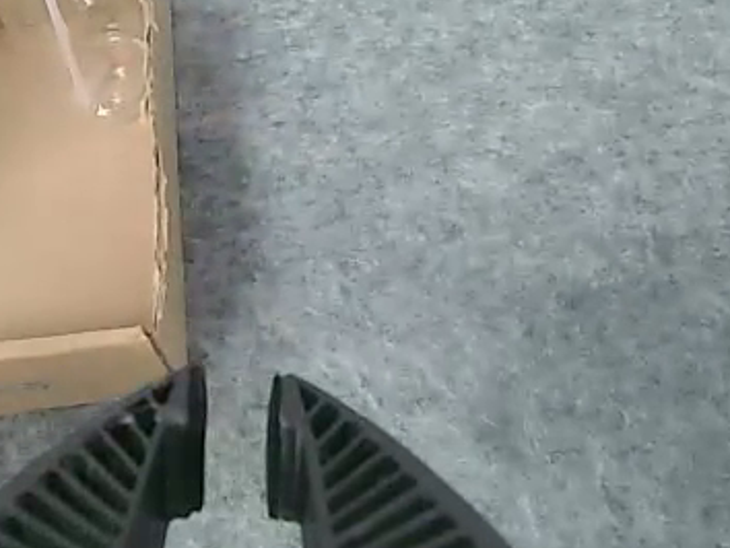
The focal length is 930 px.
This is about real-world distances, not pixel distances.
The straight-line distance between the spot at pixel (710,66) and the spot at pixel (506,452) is 15.1 centimeters.
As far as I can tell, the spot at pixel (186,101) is 32.6 centimeters from the camera.
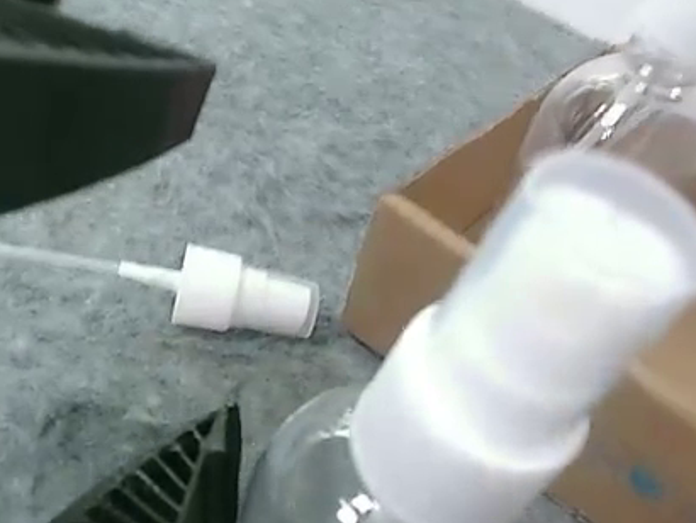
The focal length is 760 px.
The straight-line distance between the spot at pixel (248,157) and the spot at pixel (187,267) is 9.3 centimeters.
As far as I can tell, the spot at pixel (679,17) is 16.5 centimeters from the camera.
